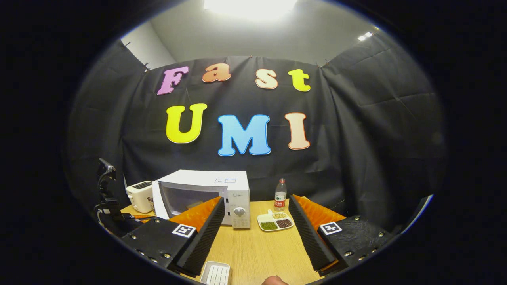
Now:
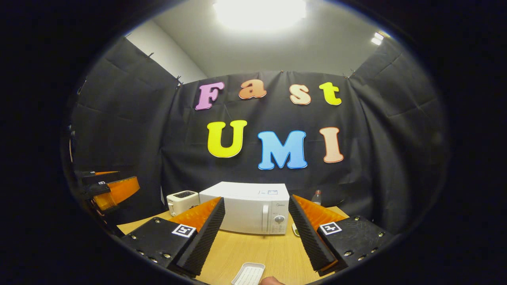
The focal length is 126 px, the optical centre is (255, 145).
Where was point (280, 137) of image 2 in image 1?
[241, 121]
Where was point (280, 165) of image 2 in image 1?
[242, 151]
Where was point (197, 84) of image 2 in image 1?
[163, 69]
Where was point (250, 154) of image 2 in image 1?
[210, 139]
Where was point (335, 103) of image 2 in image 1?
[303, 89]
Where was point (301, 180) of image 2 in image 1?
[264, 167]
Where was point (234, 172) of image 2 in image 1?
[192, 159]
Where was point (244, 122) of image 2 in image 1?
[204, 106]
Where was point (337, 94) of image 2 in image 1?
[307, 80]
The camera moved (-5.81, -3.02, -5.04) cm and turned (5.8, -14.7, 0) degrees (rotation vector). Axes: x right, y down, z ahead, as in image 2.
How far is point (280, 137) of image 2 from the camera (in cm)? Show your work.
Match in image 1: (241, 121)
Lens distortion: small
With the camera's turn undone = (241, 121) rotated by (-5.8, 14.7, 0) degrees = (274, 134)
Shift in x = 274 - 280 = -6 px, too small to triangulate
Depth ≈ 88.6 cm
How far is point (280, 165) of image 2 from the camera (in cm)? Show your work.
Match in image 1: (242, 151)
Lens distortion: small
With the camera's turn undone = (242, 151) rotated by (-5.8, 14.7, 0) degrees = (275, 164)
Shift in x = 275 - 280 = -5 px, too small to triangulate
Depth ≈ 84.7 cm
